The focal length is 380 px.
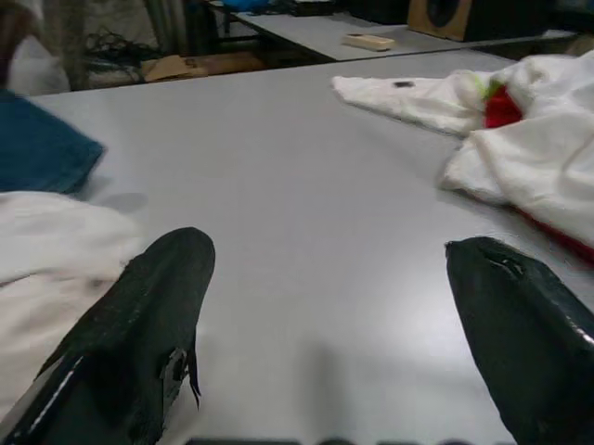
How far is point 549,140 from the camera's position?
31.6 centimetres

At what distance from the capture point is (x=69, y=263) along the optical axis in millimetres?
198

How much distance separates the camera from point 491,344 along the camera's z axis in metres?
0.080

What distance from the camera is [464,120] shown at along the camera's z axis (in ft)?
1.495

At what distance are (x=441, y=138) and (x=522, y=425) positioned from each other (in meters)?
0.414

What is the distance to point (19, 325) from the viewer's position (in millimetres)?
155

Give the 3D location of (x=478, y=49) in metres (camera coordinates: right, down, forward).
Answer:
(0.401, -0.395, 0.862)

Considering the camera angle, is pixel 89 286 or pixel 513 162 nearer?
pixel 89 286

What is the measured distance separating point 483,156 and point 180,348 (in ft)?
1.093

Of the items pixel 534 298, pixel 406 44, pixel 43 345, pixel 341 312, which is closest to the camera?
pixel 534 298

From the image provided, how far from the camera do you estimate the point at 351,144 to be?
1.413 feet

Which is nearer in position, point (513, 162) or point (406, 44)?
point (513, 162)

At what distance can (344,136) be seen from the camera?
0.448 meters

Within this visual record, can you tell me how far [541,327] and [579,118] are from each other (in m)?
0.322

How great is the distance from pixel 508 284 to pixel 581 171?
28.0cm

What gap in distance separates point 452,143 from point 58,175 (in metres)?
0.390

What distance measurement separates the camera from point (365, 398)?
0.617ft

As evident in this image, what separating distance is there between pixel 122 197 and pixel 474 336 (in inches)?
12.77

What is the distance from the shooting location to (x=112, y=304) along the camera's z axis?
6.5cm

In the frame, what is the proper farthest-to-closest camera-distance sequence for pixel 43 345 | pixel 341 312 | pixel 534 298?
pixel 341 312 → pixel 43 345 → pixel 534 298

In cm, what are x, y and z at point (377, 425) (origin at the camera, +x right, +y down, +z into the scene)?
(3.5, 9.5, 17.8)

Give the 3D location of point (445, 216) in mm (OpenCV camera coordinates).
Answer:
(119, -5, 317)

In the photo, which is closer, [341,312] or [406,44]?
[341,312]
